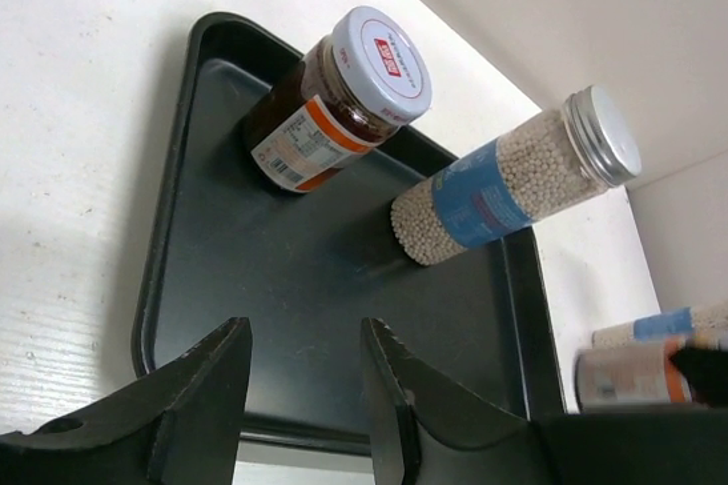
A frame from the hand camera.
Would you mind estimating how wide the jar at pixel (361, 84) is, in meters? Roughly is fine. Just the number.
0.06
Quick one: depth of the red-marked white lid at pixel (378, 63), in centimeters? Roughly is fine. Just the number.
25
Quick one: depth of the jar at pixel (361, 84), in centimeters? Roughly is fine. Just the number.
24
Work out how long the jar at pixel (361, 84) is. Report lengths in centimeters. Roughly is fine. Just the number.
10
